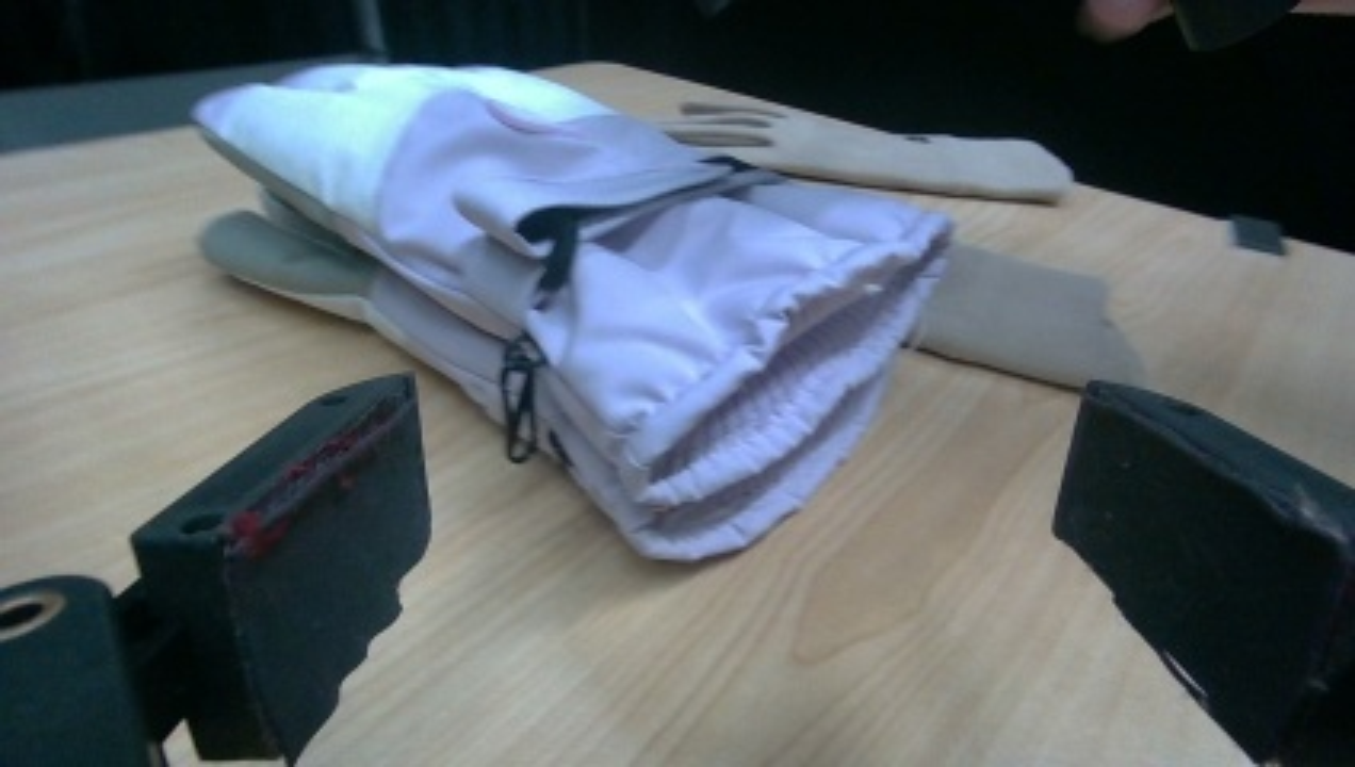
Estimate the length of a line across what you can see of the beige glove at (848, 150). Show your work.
Actual size ~ 23.3 cm
Edges: (659, 125), (1071, 180)
Size in the image = sqrt((1071 - 659)**2 + (180 - 125)**2) = 416 px
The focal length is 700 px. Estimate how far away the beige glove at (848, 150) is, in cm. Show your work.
Depth = focal length * actual size / size in the image = 700 * 23.3 / 416 = 39.2 cm
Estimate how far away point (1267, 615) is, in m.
0.065
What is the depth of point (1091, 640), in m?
0.152
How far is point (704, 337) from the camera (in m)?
0.152
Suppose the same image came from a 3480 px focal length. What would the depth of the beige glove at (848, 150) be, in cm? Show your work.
Depth = focal length * actual size / size in the image = 3480 * 23.3 / 416 = 194.9 cm
